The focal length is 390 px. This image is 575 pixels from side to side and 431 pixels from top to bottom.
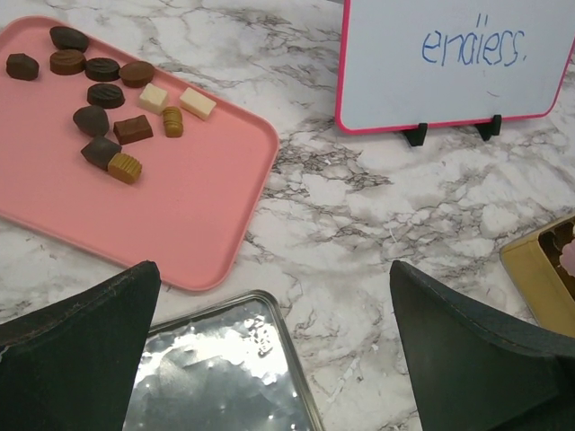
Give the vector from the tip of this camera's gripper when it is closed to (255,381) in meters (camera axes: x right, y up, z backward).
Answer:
(-0.023, -0.129, -0.199)

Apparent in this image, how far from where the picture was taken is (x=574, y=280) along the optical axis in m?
0.469

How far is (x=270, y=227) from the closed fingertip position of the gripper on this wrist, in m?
0.271

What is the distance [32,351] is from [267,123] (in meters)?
0.406

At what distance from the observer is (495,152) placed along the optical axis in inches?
23.59

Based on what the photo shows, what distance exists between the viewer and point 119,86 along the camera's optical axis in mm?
426

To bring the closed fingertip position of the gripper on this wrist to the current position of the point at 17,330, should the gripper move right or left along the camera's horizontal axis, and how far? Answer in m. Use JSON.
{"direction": "left", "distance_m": 0.052}

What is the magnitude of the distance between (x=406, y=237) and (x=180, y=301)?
0.276m

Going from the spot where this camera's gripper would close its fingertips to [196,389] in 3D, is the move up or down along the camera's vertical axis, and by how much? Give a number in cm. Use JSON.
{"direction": "down", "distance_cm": 12.8}

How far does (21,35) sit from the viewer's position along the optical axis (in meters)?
0.413

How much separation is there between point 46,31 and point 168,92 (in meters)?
0.144

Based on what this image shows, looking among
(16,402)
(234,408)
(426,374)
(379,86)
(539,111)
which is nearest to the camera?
(16,402)

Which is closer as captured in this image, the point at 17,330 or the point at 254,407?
the point at 17,330

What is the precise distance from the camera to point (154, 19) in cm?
48.5

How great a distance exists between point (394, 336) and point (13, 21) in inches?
20.57

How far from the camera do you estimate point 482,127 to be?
1.960 feet

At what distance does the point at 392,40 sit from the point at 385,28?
1.7 centimetres

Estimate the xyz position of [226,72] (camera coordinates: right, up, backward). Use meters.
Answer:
(-0.076, 0.179, -0.488)

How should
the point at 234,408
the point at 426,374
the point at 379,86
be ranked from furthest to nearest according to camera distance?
the point at 379,86 → the point at 234,408 → the point at 426,374

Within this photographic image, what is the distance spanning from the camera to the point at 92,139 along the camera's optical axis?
391 millimetres

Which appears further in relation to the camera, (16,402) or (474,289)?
(474,289)

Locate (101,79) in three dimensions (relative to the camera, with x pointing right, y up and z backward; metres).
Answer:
(-0.199, 0.146, -0.418)

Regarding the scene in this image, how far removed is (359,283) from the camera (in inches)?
16.80

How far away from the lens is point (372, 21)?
0.434 m

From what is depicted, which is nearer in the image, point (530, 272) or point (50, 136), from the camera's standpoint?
point (50, 136)

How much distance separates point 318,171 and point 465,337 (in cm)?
39.4

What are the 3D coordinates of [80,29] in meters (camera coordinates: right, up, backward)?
(-0.236, 0.213, -0.444)
